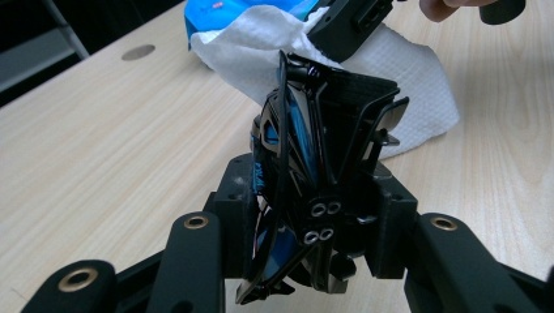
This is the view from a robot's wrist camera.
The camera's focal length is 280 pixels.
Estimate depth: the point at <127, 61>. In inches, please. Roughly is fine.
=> 15in.
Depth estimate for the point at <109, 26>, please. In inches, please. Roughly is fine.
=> 65in.
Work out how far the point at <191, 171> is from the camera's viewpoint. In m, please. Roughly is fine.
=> 0.22m.
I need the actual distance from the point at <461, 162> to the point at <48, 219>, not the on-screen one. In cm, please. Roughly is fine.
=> 29cm.
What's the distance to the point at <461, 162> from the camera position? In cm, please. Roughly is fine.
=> 18cm.
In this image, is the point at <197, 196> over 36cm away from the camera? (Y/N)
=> N.
